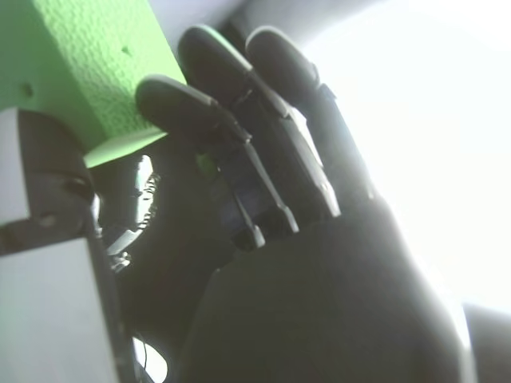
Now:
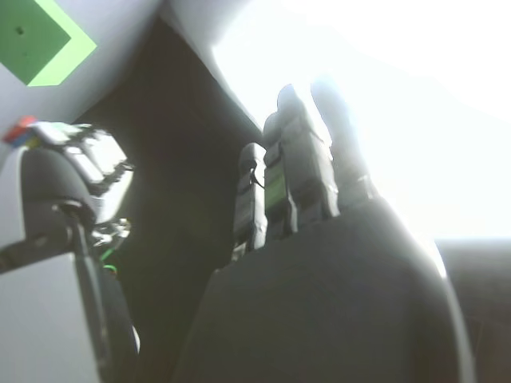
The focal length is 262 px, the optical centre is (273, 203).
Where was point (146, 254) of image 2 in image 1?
[167, 254]
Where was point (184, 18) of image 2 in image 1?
[254, 28]
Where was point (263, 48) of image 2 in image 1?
[335, 73]
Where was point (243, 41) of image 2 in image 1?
[315, 62]
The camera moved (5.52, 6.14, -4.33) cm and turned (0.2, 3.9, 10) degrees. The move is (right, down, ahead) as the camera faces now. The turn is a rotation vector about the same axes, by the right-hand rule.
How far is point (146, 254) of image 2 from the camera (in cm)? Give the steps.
In image 1: (167, 254)
Lens distortion: small
Corrected for the turn = (167, 254) rotated by (-0.2, -3.9, -10) degrees = (157, 276)
Parallax in y = 276 - 254 = 22 px
Pixels from centre = 276 - 203 = 73 px
Depth = (focal length * move down - pixels from centre * move ahead) / parallax = (262 * 6.14 - 73 * (-4.33)) / 22 = (1608.68 - (-316.09)) / 22 = 1924.77 / 22 = 87.5 cm
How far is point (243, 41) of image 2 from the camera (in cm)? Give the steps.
In image 1: (315, 62)
Lens distortion: small
Corrected for the turn = (315, 62) rotated by (-0.2, -3.9, -10) degrees = (272, 60)
Parallax in x = 272 - 243 = 29 px
Pixels from centre = 272 - 273 = -1 px
Depth = (focal length * move right - pixels from centre * move ahead) / parallax = (262 * 5.52 - (-1) * (-4.33)) / 29 = (1446.24 - 4.33) / 29 = 1441.91 / 29 = 49.7 cm
